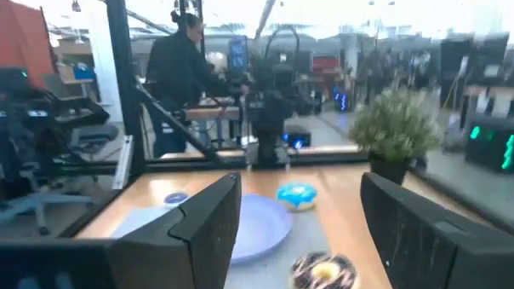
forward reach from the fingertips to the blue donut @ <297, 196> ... 0.382 m
